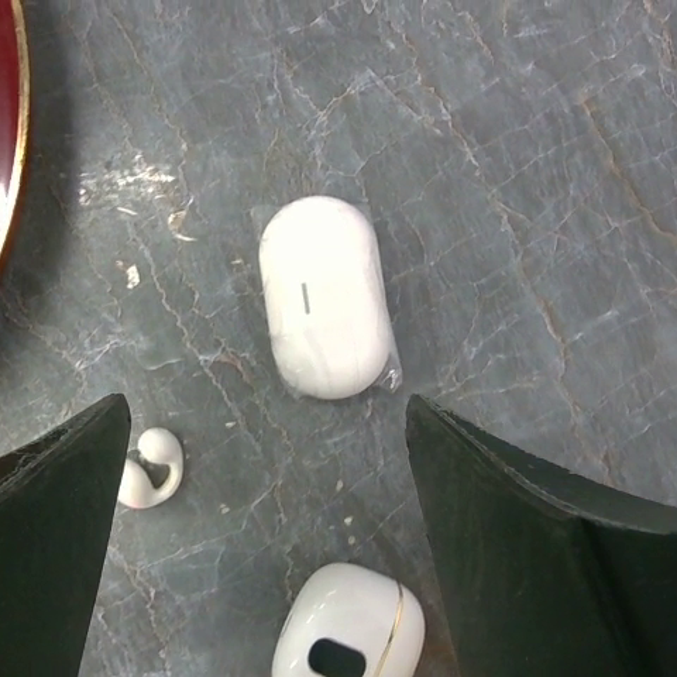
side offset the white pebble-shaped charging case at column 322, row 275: right: 0.017 m
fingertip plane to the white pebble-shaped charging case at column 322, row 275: 0.048 m
